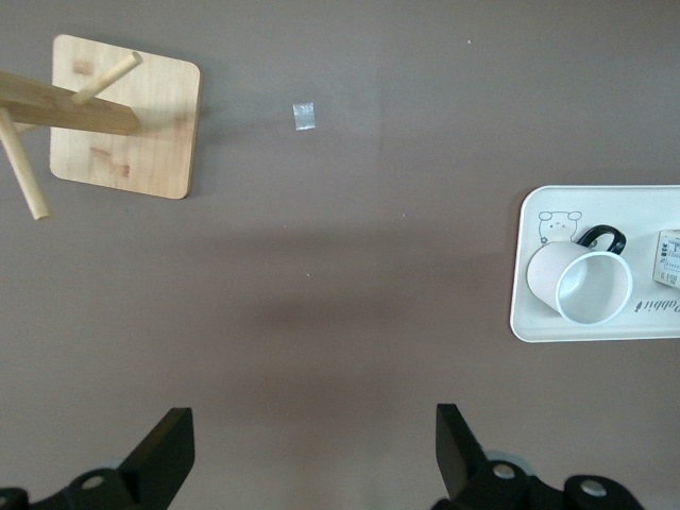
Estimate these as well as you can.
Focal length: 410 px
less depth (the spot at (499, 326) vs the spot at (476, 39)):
The spot at (476, 39).
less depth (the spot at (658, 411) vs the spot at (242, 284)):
The spot at (242, 284).
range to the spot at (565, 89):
51 cm.
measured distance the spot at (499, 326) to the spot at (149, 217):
49 cm.
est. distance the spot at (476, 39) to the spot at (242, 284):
42 cm.
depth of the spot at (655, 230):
56 cm.
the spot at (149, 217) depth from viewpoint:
51 cm.
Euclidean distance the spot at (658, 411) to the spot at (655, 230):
29 cm.
